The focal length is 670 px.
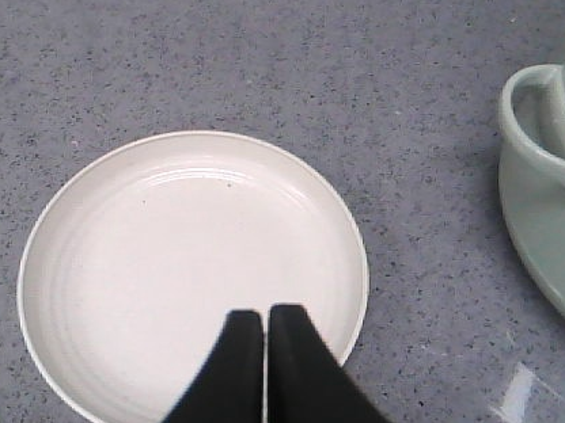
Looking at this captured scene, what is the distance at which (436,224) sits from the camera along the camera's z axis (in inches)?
17.38

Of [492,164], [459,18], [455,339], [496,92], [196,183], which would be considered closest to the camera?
[455,339]

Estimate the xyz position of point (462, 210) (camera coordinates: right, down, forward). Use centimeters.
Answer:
(11.7, -0.1, 44.9)

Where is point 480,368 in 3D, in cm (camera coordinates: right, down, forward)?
(11.1, 8.9, 39.3)

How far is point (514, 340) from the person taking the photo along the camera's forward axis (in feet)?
1.32

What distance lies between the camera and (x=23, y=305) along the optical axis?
36.2 centimetres

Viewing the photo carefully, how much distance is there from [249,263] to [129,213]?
81 mm

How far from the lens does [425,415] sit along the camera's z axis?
1.235ft

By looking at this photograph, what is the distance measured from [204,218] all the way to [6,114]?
16.6 cm

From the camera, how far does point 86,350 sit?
37.0cm

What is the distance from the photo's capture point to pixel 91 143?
0.45 m

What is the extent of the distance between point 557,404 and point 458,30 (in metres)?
0.30

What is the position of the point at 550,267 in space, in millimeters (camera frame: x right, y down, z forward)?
(145, 30, 375)

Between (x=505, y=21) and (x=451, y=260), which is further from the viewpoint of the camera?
(x=505, y=21)

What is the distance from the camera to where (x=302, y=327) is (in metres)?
0.11

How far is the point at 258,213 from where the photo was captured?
1.396 feet

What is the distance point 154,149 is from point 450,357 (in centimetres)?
21.8

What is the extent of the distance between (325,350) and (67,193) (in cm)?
33.3

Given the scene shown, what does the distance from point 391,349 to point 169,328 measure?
0.13 metres

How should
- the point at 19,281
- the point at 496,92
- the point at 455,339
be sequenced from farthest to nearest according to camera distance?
the point at 496,92 > the point at 455,339 > the point at 19,281

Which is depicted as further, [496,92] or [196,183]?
[496,92]

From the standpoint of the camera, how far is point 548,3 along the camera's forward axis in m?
0.57

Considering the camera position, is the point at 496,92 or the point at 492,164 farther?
the point at 496,92
